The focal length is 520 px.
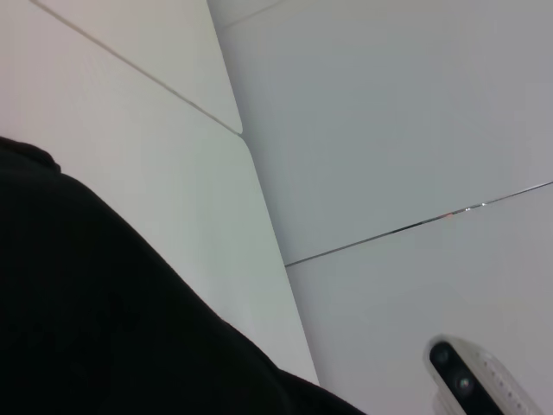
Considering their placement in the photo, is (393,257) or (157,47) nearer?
(157,47)

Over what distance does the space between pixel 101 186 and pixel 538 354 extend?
545mm

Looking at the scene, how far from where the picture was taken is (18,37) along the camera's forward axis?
0.332 m

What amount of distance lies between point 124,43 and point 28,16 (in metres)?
0.131

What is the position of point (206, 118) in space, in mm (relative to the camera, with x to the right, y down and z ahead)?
(-75, -109, 622)

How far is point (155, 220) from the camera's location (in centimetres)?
42.0

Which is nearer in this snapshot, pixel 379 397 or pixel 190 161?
pixel 190 161

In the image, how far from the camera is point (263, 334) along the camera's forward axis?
566 mm

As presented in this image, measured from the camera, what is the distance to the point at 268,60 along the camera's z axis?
0.759 meters

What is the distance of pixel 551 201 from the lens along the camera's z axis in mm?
636

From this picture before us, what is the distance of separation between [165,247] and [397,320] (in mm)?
380

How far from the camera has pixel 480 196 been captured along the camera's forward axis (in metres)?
0.661

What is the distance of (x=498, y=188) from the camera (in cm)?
65.5

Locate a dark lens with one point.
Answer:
(467, 380)

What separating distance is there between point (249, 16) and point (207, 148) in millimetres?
281

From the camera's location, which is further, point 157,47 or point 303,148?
point 303,148

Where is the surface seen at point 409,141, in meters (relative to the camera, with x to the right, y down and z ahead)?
(0.181, -0.091, 0.691)

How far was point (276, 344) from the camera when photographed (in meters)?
0.594
